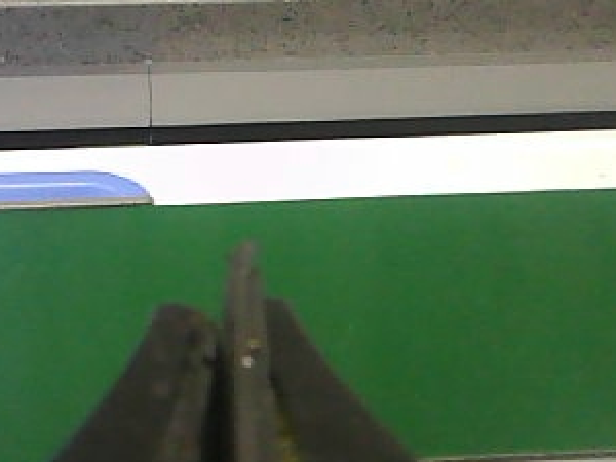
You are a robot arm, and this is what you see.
Of the two, the spot at pixel <514, 120> and the spot at pixel <224, 3>, which is closest to the camera?
the spot at pixel <224, 3>

Which lies at the greater depth: the spot at pixel <413, 409> or the spot at pixel <183, 177>?
the spot at pixel <183, 177>

Compute the depth of the spot at pixel <267, 255> in camera coordinates.
15.7 inches

What is the depth value of the spot at pixel <304, 341>?
4.1 inches

